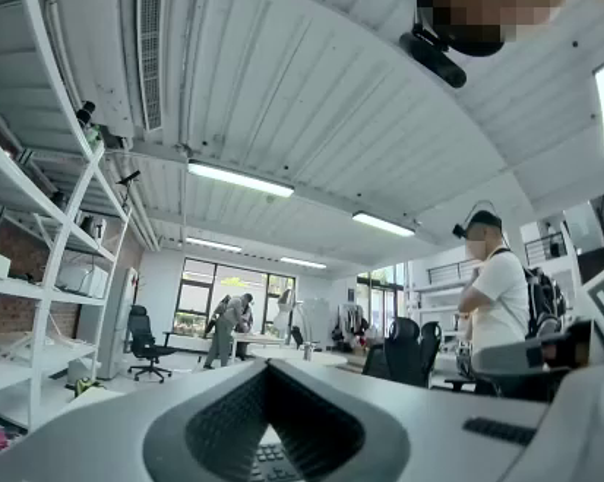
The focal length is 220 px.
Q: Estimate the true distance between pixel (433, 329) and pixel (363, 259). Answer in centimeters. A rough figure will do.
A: Somewhere around 319 cm.
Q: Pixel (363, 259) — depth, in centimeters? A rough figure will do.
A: Roughly 505 cm from the viewpoint.
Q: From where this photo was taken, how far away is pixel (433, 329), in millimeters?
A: Pixel (433, 329) sits about 1884 mm away.
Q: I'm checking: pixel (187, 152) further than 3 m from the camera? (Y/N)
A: N.
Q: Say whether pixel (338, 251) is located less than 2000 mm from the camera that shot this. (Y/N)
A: N.
